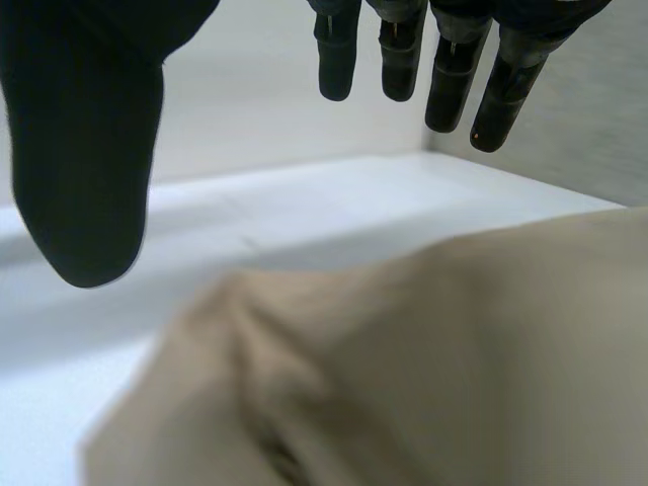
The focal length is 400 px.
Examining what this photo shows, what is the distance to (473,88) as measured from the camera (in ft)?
2.633

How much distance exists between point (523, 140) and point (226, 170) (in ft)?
1.836

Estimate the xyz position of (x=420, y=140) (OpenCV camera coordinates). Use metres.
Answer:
(0.228, -0.227, 0.908)

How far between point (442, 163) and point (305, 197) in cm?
33.6

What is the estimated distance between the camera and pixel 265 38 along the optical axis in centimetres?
68.4

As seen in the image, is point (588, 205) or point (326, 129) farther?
point (326, 129)

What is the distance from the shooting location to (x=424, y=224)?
1.897 ft

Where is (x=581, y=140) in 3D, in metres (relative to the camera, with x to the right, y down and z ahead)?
(0.434, -0.165, 0.657)

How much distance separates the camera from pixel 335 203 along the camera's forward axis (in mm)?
634

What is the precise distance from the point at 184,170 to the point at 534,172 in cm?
64.1

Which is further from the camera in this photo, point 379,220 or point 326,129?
point 326,129

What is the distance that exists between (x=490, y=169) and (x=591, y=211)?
0.220 m

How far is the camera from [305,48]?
0.718 meters

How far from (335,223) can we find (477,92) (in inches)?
18.02

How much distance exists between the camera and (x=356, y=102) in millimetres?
803

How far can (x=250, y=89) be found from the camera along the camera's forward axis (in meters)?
0.710

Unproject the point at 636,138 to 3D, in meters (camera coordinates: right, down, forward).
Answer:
(0.475, -0.153, 0.594)

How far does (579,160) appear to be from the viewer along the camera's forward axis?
66.6cm

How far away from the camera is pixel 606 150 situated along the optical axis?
0.629 m

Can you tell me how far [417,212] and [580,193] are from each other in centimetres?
30.3
